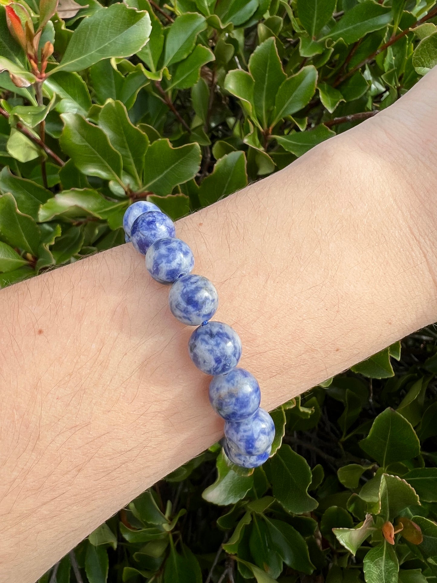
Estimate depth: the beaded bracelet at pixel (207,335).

The depth of the beaded bracelet at pixel (207,335) is 124 millimeters.

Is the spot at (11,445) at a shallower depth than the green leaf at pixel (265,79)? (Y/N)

Y

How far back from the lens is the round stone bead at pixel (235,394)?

The round stone bead at pixel (235,394) lies at roughly 124 millimeters from the camera.

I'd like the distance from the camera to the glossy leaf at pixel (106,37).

The distance between the lens and the glossy leaf at pixel (106,37) is 149 millimeters.

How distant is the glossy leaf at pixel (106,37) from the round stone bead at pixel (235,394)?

The real-world distance between the round stone bead at pixel (235,394) and the glossy leaf at pixel (106,37) is approximately 94 millimeters.

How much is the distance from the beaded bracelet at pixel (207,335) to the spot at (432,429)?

The estimated distance from the spot at (432,429) to the beaded bracelet at pixel (207,335) is 92 millimeters.

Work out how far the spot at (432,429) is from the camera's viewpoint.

Seen from the camera, the spot at (432,429) lies at a depth of 179 millimeters.

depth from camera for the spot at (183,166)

Measured from the camera, the spot at (183,166) is 159 millimeters away.

